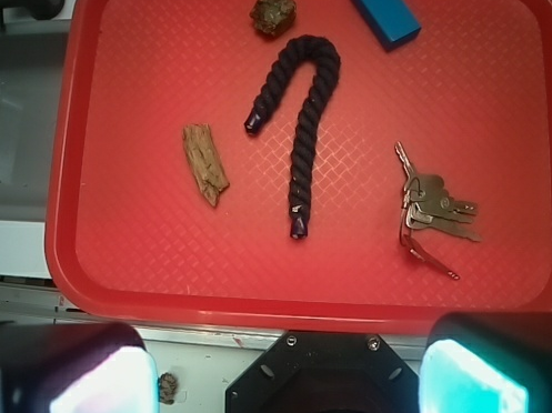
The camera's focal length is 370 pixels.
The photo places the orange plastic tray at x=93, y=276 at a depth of 278 mm.
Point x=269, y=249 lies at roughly 277 mm from the camera.
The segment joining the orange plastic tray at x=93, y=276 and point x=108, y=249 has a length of 24 mm.
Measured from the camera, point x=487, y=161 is 282 mm away.
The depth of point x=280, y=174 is 283 mm.
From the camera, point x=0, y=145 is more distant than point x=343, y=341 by 51 mm.
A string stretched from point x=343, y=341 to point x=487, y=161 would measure 178 mm.
